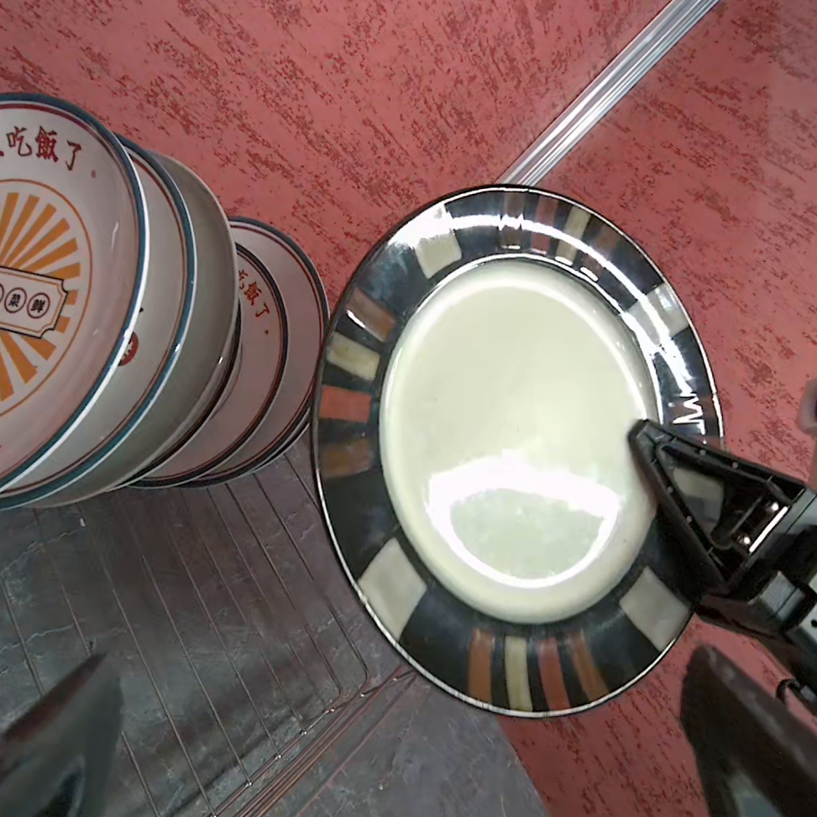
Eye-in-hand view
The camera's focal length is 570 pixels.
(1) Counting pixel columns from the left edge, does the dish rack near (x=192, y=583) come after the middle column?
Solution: no
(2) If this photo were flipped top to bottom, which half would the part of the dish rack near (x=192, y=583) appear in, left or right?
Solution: left
